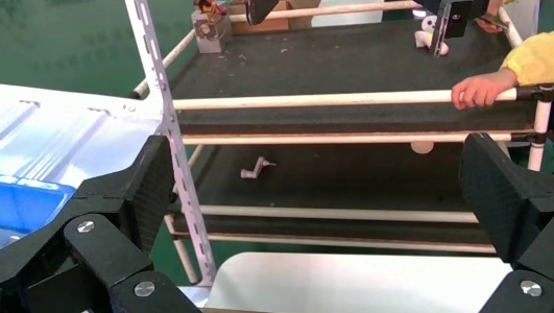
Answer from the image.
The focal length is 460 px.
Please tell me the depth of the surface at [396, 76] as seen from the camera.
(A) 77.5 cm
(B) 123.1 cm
B
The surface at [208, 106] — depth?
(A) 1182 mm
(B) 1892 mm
A
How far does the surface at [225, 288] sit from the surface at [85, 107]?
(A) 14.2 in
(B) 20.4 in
A
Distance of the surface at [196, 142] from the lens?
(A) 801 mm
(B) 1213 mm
B
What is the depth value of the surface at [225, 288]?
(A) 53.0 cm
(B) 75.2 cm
B
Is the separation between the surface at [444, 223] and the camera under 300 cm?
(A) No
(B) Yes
B
